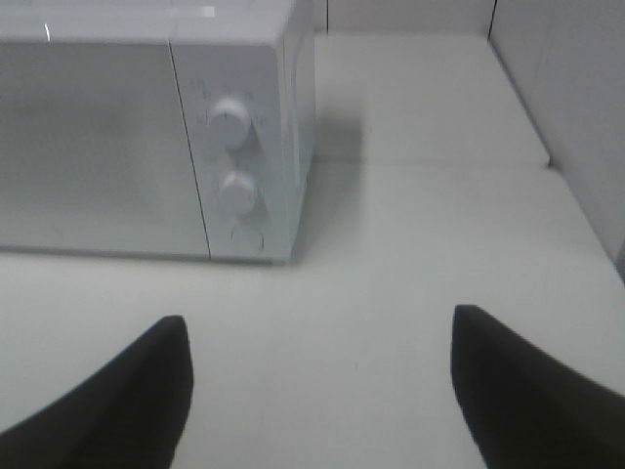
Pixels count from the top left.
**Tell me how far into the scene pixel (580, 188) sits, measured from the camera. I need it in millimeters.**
626 millimeters.

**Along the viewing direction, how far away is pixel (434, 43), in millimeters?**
1064 millimeters.

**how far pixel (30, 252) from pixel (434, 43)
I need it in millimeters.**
871 millimeters.

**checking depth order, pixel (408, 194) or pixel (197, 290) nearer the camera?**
Pixel (197, 290).

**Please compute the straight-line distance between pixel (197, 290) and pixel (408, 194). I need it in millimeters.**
305 millimeters.

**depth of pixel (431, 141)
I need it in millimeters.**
762 millimeters.

